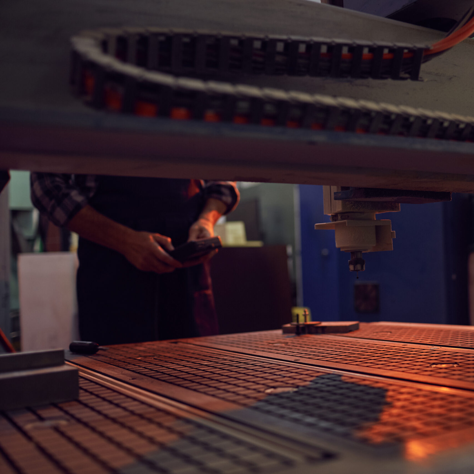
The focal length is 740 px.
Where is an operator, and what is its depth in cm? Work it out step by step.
Location: (137, 251)
Edge pixels: (86, 174), (193, 335)
Apparent span = √((193 - 86)² + (335 - 174)²) = 193 px
Actual span ≈ 55.2 cm
Depth = focal length · actual span / apparent span = 740 · 55.2 / 193 = 211.6 cm
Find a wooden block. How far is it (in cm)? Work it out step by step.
Location: (321, 327)
Edge pixels: (281, 328), (358, 325)
Apparent span = √((358 - 281)² + (328 - 325)²) = 77 px
Actual span ≈ 20.1 cm
Depth = focal length · actual span / apparent span = 740 · 20.1 / 77 = 193.2 cm
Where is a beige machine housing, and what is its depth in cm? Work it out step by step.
Location: (358, 223)
Edge pixels: (323, 203), (392, 241)
Apparent span = √((392 - 323)² + (241 - 203)²) = 79 px
Actual span ≈ 17.3 cm
Depth = focal length · actual span / apparent span = 740 · 17.3 / 79 = 162.1 cm
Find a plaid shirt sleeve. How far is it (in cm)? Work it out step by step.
Location: (61, 195)
Edge pixels: (31, 198), (95, 190)
Apparent span = √((95 - 31)² + (198 - 190)²) = 64 px
Actual span ≈ 18.2 cm
Depth = focal length · actual span / apparent span = 740 · 18.2 / 64 = 210.4 cm
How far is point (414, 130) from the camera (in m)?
1.300
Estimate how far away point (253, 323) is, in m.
2.959
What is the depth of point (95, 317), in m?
2.114
